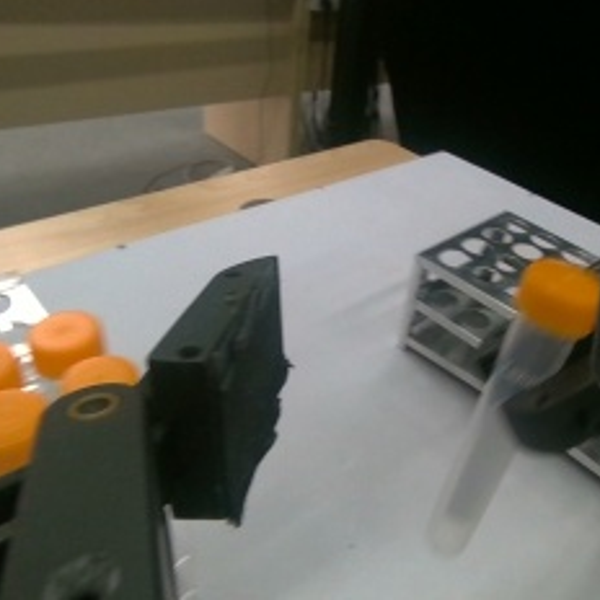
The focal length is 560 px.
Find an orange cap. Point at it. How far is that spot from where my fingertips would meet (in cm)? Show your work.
Where the fingertips would meet: pixel (430, 326), depth ≈ 11.4 cm
Orange cap: pixel (559, 285), depth ≈ 13.7 cm
Ahead = object depth - fingertip depth = 13.7 - 11.4 = 2.3 cm
Right of the fingertips ≈ 3.4 cm
Down from the fingertips ≈ -0.8 cm
Straight-line distance = √(ahead² + right² + down²) = √(2.3² + 3.4² + (-0.8)²) = 4.2 cm
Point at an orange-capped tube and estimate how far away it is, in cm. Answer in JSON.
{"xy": [65, 334], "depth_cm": 16.8}
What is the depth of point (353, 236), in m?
0.481
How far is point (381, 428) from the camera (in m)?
0.315
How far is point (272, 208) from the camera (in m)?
0.502
